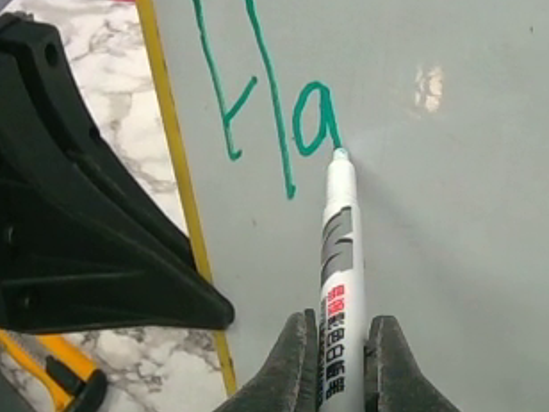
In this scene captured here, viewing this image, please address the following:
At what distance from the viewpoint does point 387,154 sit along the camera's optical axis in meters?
0.200

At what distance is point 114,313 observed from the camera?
267 mm

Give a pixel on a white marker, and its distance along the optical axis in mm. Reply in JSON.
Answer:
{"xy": [337, 398], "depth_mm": 114}

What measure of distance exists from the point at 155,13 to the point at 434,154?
91mm

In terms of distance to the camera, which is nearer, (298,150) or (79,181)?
(298,150)

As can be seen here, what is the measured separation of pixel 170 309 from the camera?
0.871ft

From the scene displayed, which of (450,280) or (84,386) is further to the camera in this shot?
(84,386)

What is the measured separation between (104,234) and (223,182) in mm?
46

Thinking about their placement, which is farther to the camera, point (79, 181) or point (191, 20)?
point (79, 181)

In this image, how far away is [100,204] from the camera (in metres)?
0.247

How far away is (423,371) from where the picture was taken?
0.779 ft

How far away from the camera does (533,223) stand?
0.189 m

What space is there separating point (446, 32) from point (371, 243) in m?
0.072

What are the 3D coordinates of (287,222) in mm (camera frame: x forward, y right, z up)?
(232, 5, -5)

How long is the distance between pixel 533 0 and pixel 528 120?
1.20 inches

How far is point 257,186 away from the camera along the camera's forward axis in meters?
0.229

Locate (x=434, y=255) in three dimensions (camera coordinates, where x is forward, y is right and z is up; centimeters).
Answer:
(21.1, 4.9, -1.5)

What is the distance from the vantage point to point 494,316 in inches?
8.31
